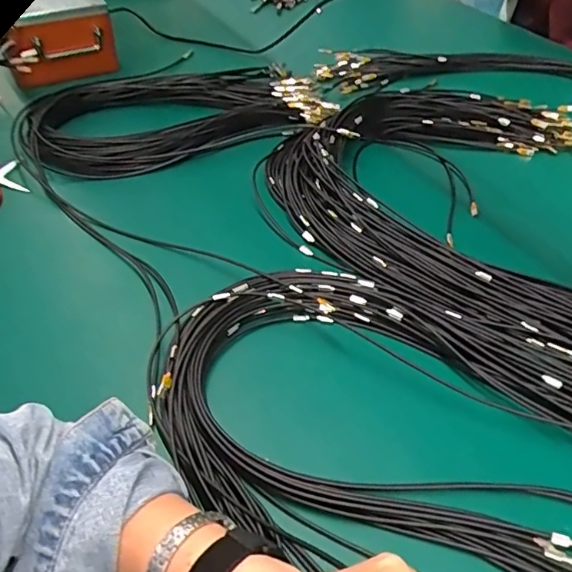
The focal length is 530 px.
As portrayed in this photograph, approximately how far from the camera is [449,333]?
53.5cm

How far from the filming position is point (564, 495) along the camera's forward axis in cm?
43.0

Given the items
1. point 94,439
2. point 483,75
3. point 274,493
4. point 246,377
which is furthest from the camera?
point 483,75

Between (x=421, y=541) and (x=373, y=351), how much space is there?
0.613 ft

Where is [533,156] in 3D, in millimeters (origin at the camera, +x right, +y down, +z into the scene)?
(384, -202, 827)

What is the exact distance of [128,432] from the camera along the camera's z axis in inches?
14.82

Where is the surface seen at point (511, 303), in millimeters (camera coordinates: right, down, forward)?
(236, 18, 556)

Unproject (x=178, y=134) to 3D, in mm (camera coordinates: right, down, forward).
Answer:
(-164, -231, 813)

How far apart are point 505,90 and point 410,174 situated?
1.340 feet

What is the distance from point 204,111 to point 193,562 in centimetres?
74.0

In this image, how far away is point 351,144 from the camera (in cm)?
79.4

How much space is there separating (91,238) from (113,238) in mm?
28

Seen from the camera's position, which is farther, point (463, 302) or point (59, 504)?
point (463, 302)

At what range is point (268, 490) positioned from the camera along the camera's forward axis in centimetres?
42.6

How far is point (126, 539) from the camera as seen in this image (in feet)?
0.996

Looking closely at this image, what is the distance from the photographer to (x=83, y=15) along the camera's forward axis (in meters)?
0.910

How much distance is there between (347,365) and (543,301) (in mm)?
219

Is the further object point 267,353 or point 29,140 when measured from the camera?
point 29,140

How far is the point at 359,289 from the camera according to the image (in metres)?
0.564

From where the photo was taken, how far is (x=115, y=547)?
30.3 cm

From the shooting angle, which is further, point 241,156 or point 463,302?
point 241,156

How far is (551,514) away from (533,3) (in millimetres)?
1259

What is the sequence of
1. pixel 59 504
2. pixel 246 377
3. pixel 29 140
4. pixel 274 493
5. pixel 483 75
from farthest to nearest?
pixel 483 75 > pixel 29 140 > pixel 246 377 > pixel 274 493 > pixel 59 504
